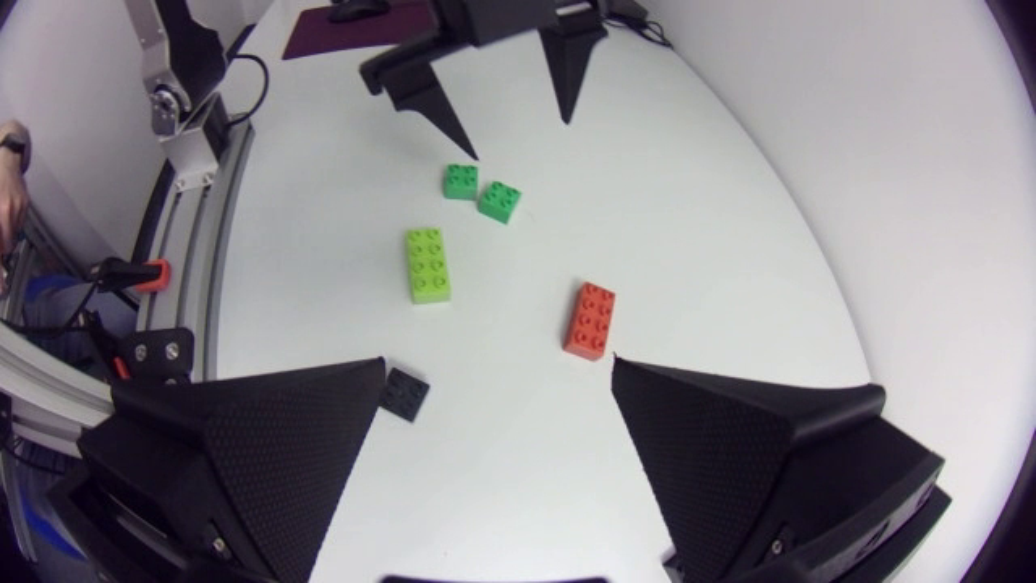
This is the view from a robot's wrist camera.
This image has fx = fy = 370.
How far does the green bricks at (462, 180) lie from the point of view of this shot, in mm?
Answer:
357 mm
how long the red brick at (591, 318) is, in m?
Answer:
0.065 m
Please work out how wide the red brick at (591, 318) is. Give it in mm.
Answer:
37 mm
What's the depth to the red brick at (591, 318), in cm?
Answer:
30.8 cm
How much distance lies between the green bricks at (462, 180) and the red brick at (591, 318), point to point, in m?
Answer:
0.182 m
